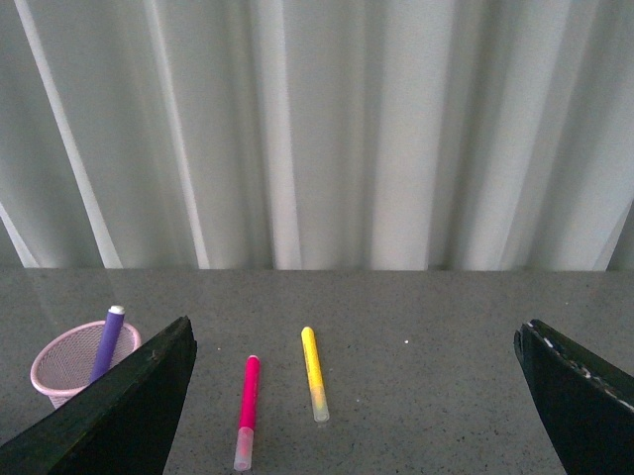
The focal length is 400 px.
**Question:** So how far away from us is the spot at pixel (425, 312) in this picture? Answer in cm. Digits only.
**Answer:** 54.9

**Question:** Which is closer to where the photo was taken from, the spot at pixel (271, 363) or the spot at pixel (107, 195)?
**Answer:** spot at pixel (271, 363)

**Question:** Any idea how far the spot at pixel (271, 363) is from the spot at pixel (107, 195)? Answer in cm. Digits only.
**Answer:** 36.6

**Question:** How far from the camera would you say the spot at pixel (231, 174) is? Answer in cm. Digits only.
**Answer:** 59.8

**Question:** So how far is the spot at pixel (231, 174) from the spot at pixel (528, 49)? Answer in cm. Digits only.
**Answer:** 42.8

